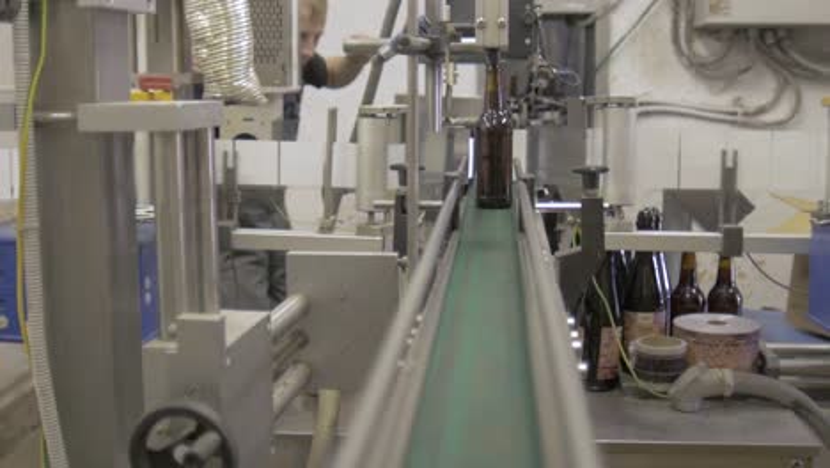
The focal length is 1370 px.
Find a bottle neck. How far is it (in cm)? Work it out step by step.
Location: (493, 82)
Opposite edges: (493, 50), (493, 109)
Size in pixels = 109 - 50 = 59 px
Actual size ≈ 9.7 cm
Distance = focal length × actual size / size in pixels = 1370 × 9.7 / 59 = 225.2 cm
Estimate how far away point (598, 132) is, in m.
2.63
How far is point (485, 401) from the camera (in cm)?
148.3
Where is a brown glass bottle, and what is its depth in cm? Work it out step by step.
Location: (493, 144)
Opposite edges: (493, 50), (493, 208)
Size in pixels = 208 - 50 = 158 px
Actual size ≈ 26.2 cm
Distance = focal length × actual size / size in pixels = 1370 × 26.2 / 158 = 227.2 cm
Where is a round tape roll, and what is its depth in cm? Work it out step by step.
Location: (720, 341)
Opposite edges: (674, 328), (758, 350)
Size in pixels = √((758 - 674)² + (350 - 328)²) = 87 px
Actual size ≈ 14.7 cm
Distance = focal length × actual size / size in pixels = 1370 × 14.7 / 87 = 231.5 cm
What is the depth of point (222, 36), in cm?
148.7
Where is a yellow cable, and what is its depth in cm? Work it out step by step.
Location: (623, 348)
Opposite edges: (591, 279), (658, 397)
Size in pixels = √((658 - 591)² + (397 - 279)²) = 136 px
Actual size ≈ 23.6 cm
Distance = focal length × actual size / size in pixels = 1370 × 23.6 / 136 = 237.7 cm
